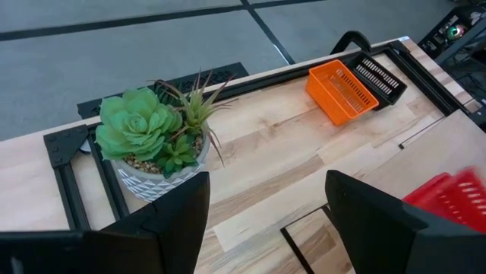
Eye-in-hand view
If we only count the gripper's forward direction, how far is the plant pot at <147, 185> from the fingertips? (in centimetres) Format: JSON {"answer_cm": 17.8}
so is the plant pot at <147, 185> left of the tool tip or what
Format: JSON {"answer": true}
